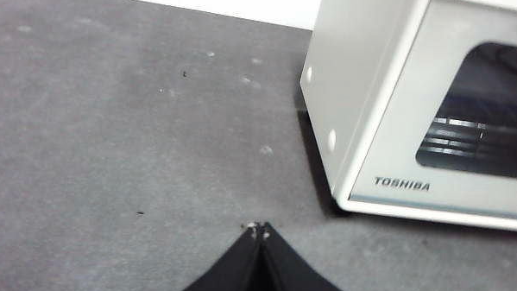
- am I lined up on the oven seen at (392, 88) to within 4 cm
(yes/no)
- No.
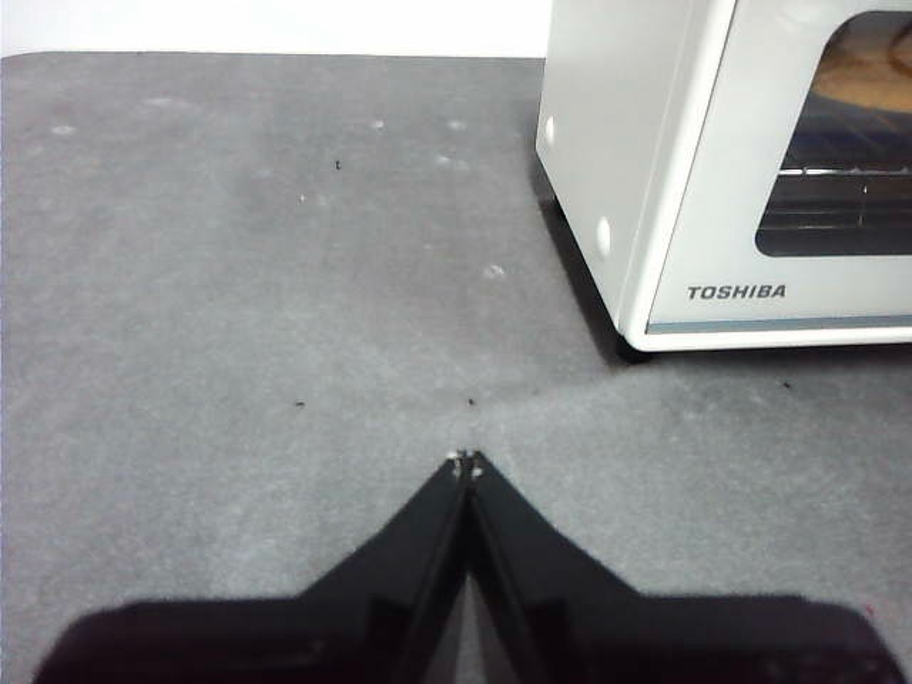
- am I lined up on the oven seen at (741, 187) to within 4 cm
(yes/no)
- No.
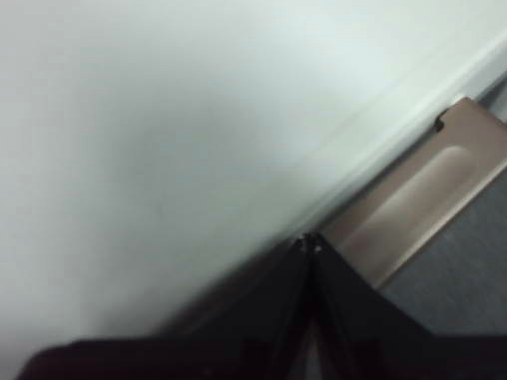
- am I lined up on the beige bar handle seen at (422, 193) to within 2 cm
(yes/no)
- No.
